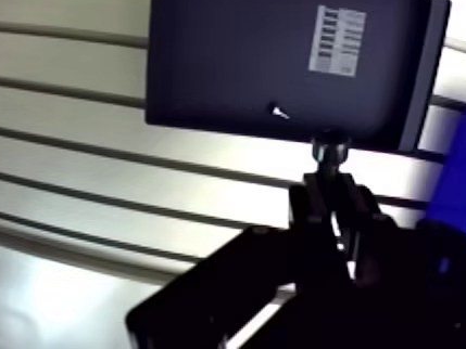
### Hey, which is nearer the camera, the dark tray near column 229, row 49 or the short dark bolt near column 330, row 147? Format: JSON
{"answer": "short dark bolt"}

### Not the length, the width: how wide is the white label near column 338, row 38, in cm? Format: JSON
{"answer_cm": 3.7}

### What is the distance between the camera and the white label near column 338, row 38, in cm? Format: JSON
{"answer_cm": 29.7}

